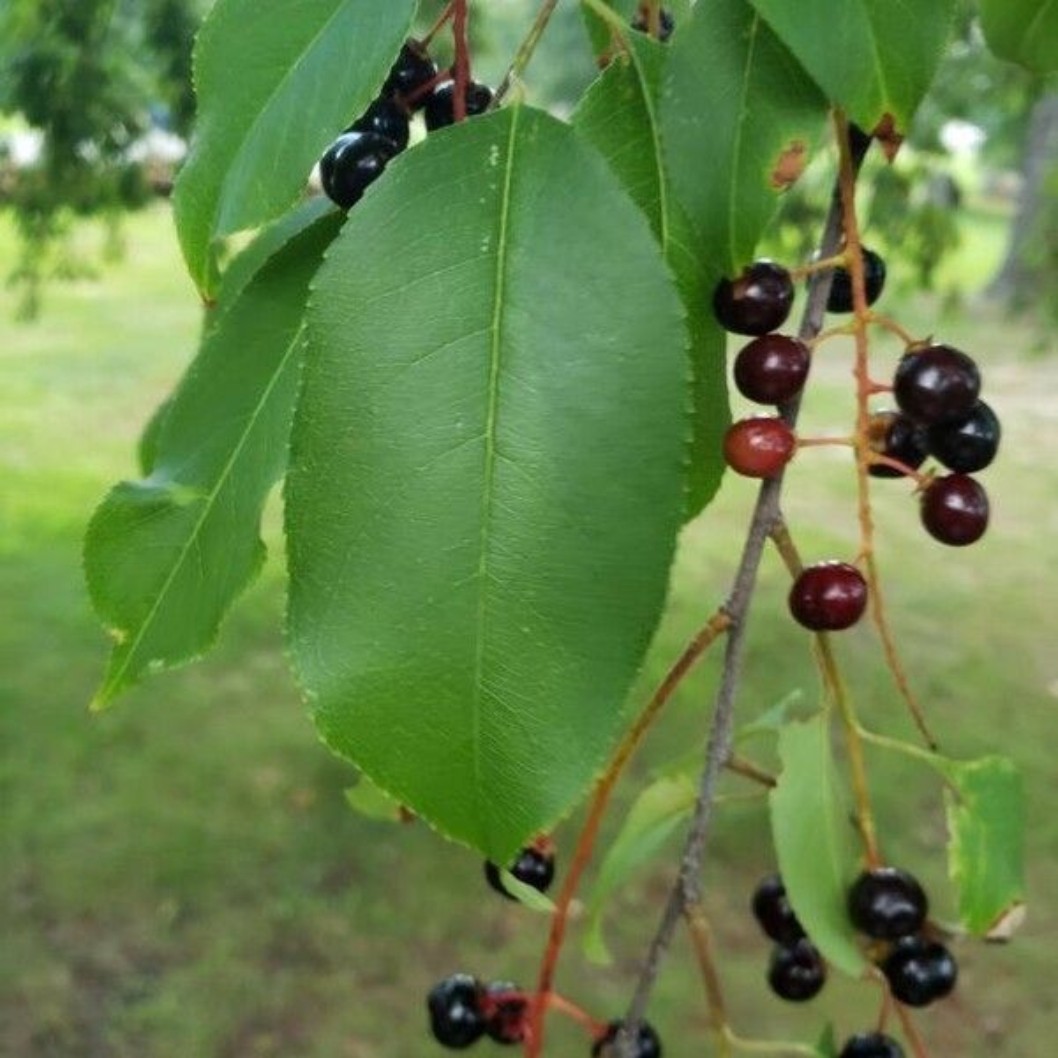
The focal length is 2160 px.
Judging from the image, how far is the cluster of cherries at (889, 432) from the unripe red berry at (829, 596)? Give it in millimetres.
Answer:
roughly 23mm
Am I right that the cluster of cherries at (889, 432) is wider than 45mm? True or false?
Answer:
false
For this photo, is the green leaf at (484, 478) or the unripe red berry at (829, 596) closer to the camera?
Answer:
the green leaf
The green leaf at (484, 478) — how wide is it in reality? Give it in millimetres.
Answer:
roughly 39mm
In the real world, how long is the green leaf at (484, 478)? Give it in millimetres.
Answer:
roughly 73mm
